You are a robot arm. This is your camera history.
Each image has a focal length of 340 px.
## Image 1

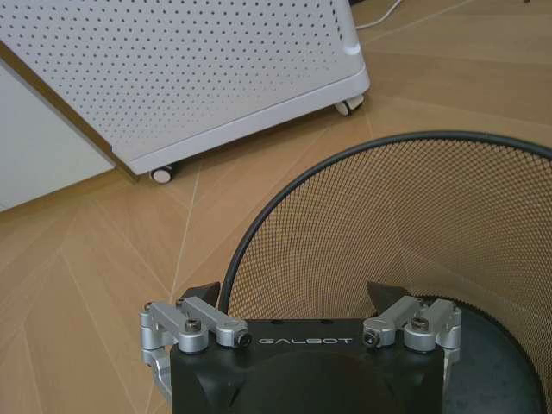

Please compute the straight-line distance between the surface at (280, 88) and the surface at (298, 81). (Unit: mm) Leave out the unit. 35
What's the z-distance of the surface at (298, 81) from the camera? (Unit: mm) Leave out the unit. 607
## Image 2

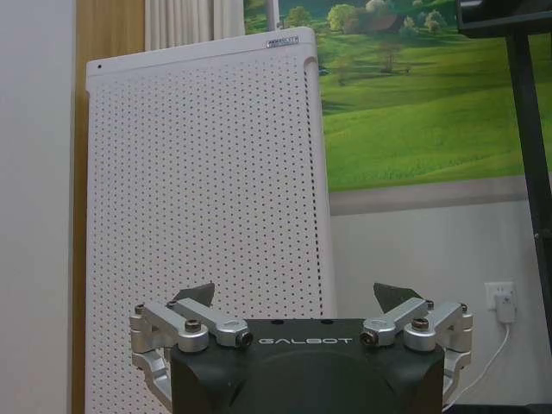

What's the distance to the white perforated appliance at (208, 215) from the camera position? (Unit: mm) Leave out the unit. 721
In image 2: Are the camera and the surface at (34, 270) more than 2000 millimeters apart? no
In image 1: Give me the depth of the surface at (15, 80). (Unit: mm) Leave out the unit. 617
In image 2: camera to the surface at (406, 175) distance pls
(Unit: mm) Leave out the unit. 1165
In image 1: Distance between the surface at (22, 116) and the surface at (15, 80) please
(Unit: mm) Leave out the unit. 86
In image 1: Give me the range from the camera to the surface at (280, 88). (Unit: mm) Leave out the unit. 617
